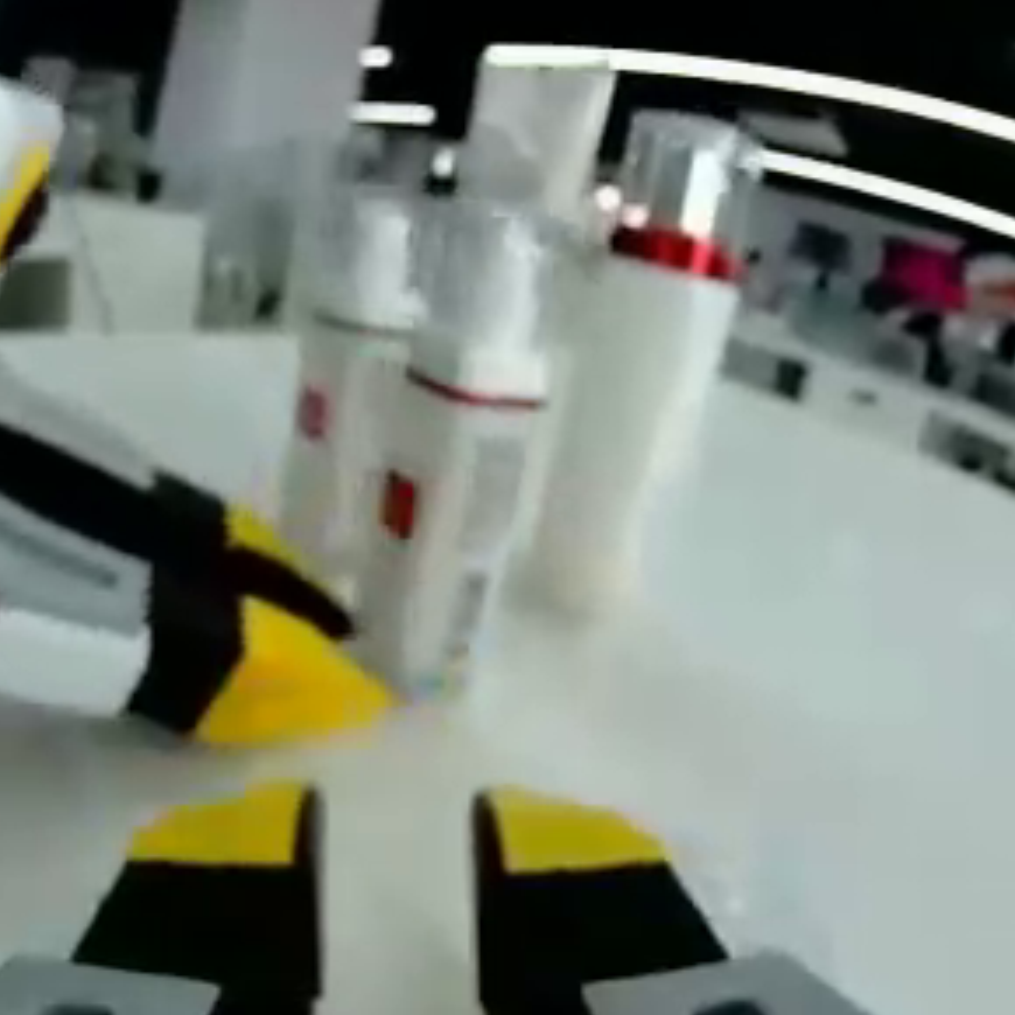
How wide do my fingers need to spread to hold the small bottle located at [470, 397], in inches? 1.4 in wide.
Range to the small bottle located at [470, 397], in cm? Somewhere near 17.3 cm.
